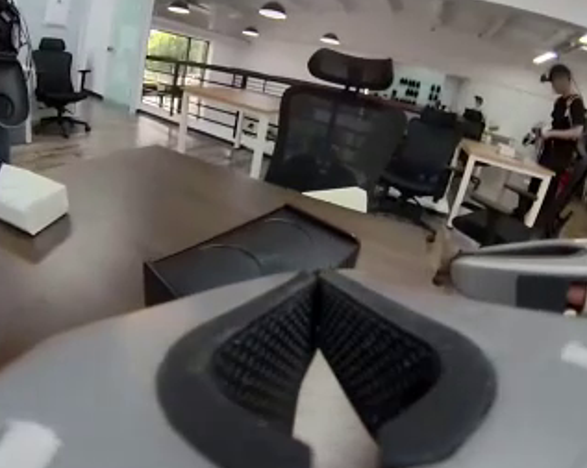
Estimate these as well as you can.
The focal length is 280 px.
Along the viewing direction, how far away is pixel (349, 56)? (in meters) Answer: About 0.95 m.
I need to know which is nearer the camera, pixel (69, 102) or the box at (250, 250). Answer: Should be the box at (250, 250).
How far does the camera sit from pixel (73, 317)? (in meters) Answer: 0.28 m.
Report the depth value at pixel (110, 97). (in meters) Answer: I'd say 3.82 m.
